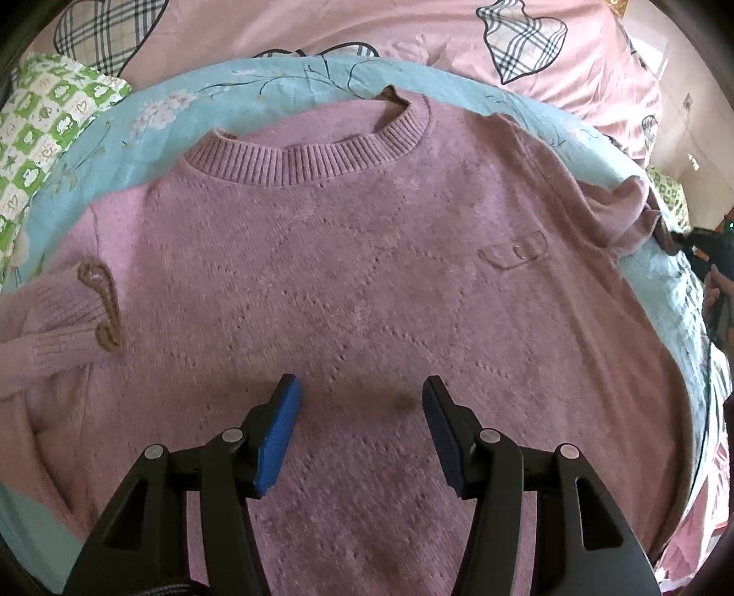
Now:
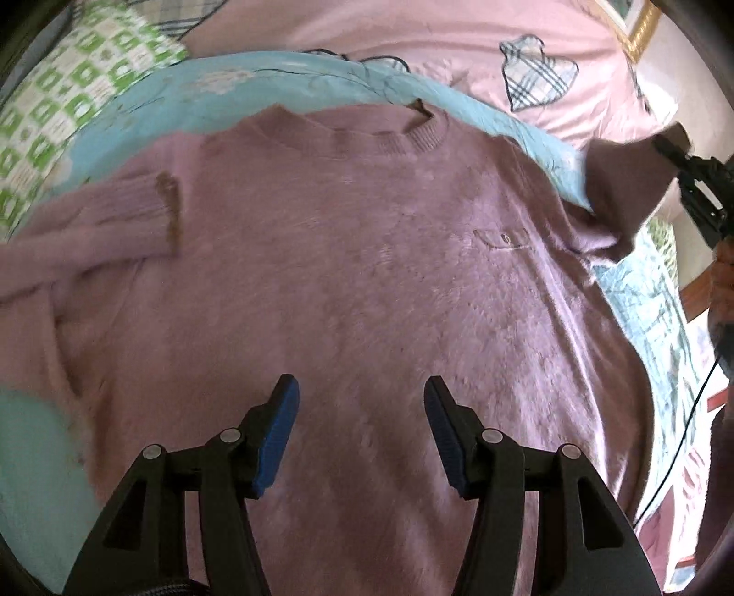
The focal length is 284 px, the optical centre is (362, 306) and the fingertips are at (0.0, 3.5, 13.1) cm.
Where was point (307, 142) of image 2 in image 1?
[254, 171]
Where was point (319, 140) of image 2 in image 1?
[268, 165]
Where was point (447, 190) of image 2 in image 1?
[439, 200]
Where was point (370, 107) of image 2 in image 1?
[330, 109]
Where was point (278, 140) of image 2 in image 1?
[219, 177]
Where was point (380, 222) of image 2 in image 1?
[352, 267]
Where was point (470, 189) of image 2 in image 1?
[468, 191]
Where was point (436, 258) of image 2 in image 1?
[430, 305]
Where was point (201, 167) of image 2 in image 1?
[137, 231]
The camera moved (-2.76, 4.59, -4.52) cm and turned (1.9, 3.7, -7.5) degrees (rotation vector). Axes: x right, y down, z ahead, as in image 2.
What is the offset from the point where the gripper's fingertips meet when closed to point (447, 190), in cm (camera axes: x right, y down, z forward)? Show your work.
In image 1: (439, 200)
Lens distortion: too large to triangulate
Depth by eye ≈ 25.1 cm
Right of the camera ≈ 8.4 cm
Down from the camera ≈ -11.2 cm
Offset = (right, down, depth) − fingertips = (8.4, -11.2, 25.1) − (0.0, 3.5, 13.1) = (8.4, -14.7, 12.0) cm
Would closing now pinch that exact spot? no
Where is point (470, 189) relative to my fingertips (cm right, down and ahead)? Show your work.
In image 1: (468, 191)
Lens distortion: too large to triangulate
Depth by eye ≈ 26.2 cm
Right of the camera ≈ 11.3 cm
Down from the camera ≈ -12.2 cm
Offset = (right, down, depth) − fingertips = (11.3, -12.2, 26.2) − (0.0, 3.5, 13.1) = (11.3, -15.7, 13.1) cm
Would closing now pinch that exact spot? no
